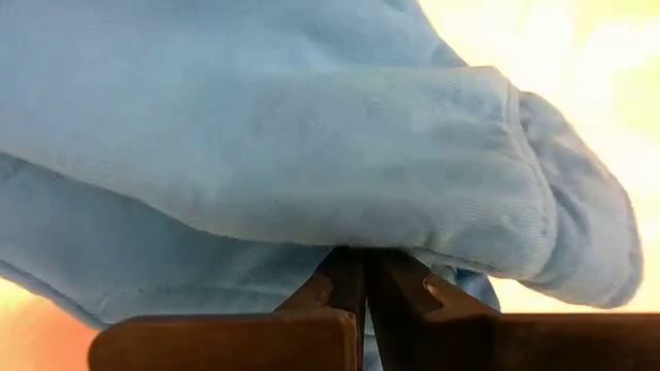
I'd like the distance from the camera to the spot at (63, 257). Report lengths in millimeters. Return JSON.
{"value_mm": 97}

I'd like the distance from the camera to the spot at (267, 349). Report lengths in millimeters. Return JSON.
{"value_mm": 36}

I'd like the distance from the camera to the spot at (400, 269). Report lengths in millimeters. Return JSON.
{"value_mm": 76}

I'd like the distance from the camera to the spot at (80, 134). Report lengths in millimeters. Return JSON.
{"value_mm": 91}

I'd like the distance from the camera to the spot at (119, 48). Report lengths in millimeters. Return JSON.
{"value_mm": 98}

